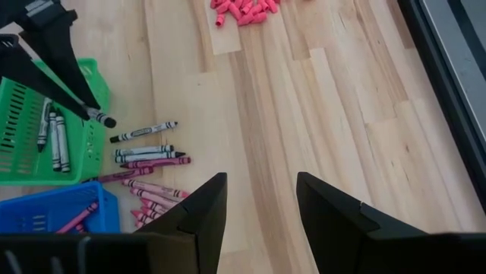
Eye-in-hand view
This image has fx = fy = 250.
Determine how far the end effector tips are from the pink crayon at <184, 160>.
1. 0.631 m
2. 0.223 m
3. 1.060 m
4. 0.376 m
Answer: 2. 0.223 m
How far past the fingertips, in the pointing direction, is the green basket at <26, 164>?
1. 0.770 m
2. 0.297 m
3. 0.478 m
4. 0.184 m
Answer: 4. 0.184 m
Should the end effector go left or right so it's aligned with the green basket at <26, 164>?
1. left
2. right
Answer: 1. left
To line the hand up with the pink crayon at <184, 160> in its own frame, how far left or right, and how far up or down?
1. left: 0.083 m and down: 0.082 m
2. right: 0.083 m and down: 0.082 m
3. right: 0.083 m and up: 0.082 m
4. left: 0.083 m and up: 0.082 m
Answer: 1. left: 0.083 m and down: 0.082 m
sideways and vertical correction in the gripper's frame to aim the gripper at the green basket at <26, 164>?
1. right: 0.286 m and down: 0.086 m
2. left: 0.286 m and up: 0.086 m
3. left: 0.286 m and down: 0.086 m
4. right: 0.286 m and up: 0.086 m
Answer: 3. left: 0.286 m and down: 0.086 m
